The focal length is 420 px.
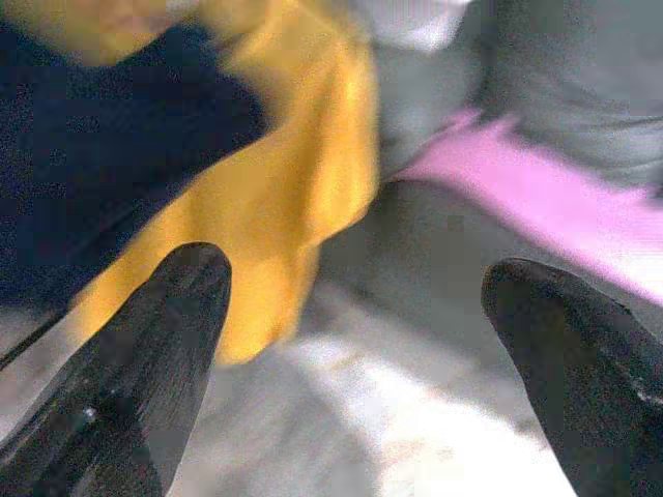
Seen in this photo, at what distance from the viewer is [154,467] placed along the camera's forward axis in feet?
0.22

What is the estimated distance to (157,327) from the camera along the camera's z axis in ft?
0.22

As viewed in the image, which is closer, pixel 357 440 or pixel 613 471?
pixel 613 471

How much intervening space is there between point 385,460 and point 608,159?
0.76 metres

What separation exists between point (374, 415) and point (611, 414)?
863 millimetres

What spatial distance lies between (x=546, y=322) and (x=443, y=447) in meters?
0.87

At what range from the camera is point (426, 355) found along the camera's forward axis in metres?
0.98

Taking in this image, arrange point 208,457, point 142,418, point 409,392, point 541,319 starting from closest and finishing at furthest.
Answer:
point 142,418 → point 541,319 → point 208,457 → point 409,392

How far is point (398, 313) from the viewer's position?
96.5 cm

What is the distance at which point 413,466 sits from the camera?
2.639ft

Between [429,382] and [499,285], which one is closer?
[499,285]

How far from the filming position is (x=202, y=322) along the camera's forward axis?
3.18 inches

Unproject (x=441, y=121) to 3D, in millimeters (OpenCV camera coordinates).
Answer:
(229, -275, 909)

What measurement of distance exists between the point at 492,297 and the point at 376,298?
0.88m

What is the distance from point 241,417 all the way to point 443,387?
0.44m

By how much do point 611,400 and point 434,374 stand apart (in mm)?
947

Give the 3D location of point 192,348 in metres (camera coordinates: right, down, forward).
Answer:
(-0.026, 0.018, 0.076)

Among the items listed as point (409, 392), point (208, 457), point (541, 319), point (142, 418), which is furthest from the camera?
point (409, 392)

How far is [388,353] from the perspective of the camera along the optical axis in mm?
977

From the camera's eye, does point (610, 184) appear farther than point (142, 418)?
Yes

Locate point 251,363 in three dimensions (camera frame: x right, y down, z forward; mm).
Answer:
(-181, 247, 901)

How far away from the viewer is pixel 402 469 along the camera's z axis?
79.6 centimetres

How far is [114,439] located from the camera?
0.06 metres
